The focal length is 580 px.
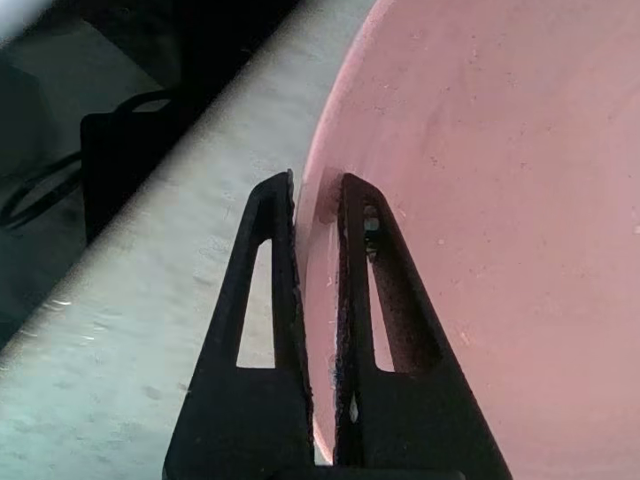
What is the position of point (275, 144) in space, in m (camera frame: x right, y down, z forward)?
(-0.011, -0.024, 0.143)

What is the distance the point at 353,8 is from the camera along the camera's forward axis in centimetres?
13.9

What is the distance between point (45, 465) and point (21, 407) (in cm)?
1.9

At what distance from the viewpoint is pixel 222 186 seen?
0.470 feet

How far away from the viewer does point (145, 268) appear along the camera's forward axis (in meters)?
0.146

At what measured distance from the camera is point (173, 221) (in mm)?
143

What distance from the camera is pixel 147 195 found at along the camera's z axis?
14.0cm

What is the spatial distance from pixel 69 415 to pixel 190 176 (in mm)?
76

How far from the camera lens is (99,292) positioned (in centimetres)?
14.4

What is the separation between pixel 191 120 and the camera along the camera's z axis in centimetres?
13.9

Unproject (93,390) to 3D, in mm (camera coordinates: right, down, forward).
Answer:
(-62, 42, 153)

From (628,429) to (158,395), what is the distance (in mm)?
137

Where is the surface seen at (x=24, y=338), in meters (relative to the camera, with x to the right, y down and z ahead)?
(-0.079, 0.026, 0.146)

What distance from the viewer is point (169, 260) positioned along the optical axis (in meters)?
0.147

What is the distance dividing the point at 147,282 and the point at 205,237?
1.9 cm

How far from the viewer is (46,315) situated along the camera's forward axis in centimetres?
14.5
